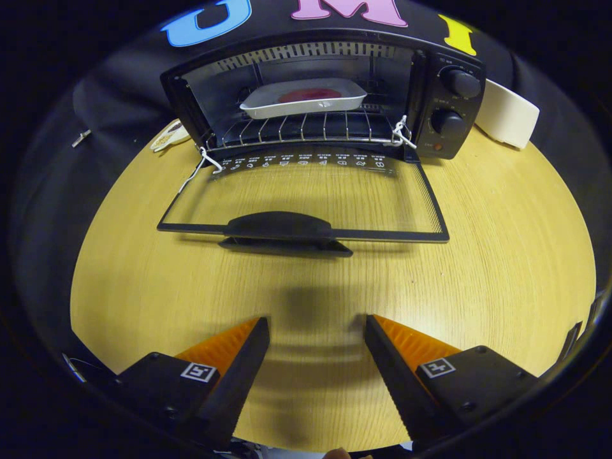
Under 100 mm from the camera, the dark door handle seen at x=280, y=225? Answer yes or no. no
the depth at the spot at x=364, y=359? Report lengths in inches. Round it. 5 in
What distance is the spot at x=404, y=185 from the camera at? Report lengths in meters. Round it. 0.22 m
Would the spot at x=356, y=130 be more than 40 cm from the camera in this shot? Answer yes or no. no
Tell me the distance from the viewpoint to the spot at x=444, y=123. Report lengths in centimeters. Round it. 15 cm
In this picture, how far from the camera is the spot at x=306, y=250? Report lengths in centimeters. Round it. 18 cm
